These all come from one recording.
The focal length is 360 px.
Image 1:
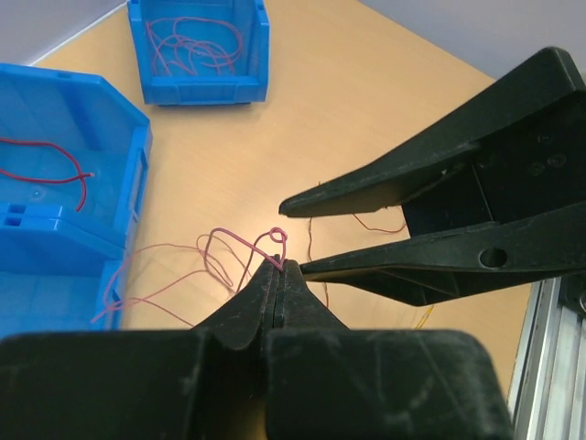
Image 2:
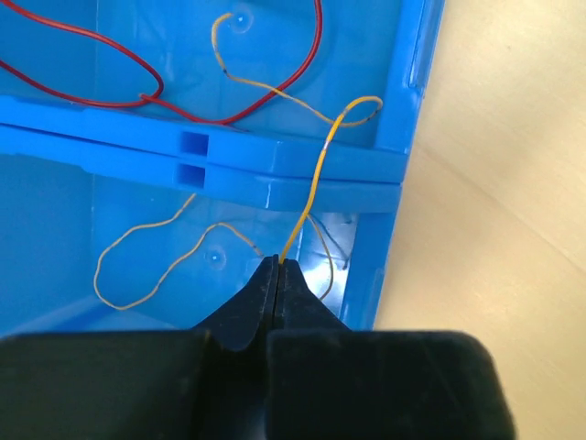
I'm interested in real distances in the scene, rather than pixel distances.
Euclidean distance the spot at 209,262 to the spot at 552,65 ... 0.225m
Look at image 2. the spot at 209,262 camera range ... 0.249m
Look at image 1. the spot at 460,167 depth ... 0.162m
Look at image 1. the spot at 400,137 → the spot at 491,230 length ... 0.434m
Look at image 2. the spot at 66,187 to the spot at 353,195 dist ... 0.209m
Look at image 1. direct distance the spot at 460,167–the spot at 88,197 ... 0.383m
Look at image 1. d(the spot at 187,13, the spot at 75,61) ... 0.181m
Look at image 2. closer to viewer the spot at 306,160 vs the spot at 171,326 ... the spot at 306,160
